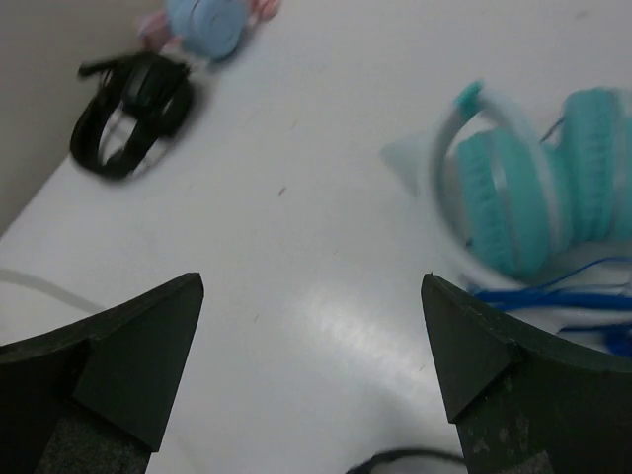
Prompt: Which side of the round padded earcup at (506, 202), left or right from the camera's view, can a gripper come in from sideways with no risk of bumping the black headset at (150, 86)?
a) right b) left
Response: a) right

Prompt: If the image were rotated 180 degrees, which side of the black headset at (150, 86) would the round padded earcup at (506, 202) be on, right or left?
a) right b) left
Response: b) left

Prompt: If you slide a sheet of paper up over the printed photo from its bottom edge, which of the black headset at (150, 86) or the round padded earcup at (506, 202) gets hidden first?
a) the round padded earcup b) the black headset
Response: a) the round padded earcup

